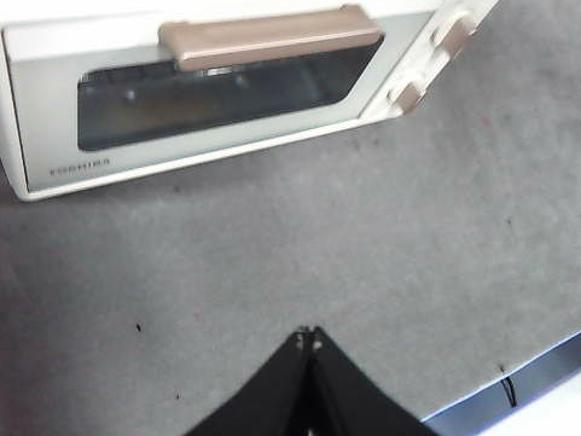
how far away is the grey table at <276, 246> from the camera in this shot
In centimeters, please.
46.9 cm
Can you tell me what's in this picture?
A white Toshiba toaster oven with a pinkish-brown handle and knobs sits on a grey surface, with a dark gripper reaching in from the bottom.
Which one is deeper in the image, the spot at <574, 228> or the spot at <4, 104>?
the spot at <574, 228>
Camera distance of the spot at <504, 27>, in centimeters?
72.1 cm
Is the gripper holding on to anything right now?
No, nothing
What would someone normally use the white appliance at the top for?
Toasting or heating food
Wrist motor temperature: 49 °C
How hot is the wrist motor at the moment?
The wrist motor is at 49 °C.
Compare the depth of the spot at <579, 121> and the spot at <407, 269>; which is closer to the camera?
the spot at <407, 269>
